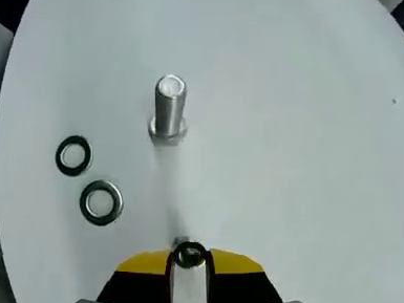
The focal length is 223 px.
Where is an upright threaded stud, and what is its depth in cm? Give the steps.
Location: (168, 109)
Edges: (154, 106), (184, 108)
Apparent size = sqrt((184 - 154)^2 + (108 - 106)^2) = 30 px
Physical size ≈ 2.1 cm
Distance = focal length * physical size / apparent size = 223 * 2.1 / 30 = 15.6 cm
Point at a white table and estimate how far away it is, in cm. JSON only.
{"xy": [301, 112], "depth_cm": 21.7}
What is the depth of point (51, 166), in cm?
17.3
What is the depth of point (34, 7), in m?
0.240
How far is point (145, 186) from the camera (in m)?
0.177
